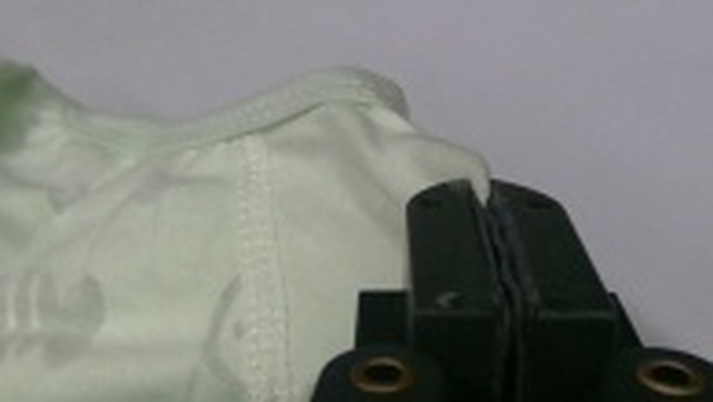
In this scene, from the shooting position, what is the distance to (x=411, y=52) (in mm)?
295

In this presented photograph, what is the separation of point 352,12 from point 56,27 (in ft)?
0.412

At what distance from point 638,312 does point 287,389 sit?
0.112 metres

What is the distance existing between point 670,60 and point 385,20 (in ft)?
0.352

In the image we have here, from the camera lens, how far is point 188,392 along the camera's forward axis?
0.546 feet

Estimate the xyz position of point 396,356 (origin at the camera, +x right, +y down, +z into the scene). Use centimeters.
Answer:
(0.4, 1.4, 7.3)

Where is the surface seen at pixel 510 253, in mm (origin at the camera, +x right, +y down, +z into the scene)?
(18, 6, 90)

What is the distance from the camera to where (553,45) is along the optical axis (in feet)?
0.941

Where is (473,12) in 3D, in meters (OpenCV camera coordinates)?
(0.045, -0.073, 0.304)

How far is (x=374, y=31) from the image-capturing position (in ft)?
1.003

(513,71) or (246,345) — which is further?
(513,71)

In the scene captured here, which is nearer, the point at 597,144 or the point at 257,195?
the point at 257,195

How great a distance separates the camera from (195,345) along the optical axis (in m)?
0.168

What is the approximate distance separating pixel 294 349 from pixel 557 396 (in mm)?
91

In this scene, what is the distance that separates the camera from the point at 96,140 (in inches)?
8.13

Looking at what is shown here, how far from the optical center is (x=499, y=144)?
0.263 m

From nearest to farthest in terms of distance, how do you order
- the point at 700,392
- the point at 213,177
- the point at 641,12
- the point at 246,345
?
1. the point at 700,392
2. the point at 246,345
3. the point at 213,177
4. the point at 641,12

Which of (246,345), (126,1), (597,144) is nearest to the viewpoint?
(246,345)

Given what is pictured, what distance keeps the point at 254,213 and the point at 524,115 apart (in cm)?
12.6

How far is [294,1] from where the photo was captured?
32.4 cm

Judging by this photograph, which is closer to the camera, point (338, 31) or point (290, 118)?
point (290, 118)

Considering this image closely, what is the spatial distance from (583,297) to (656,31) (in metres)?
0.234

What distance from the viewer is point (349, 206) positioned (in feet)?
0.562
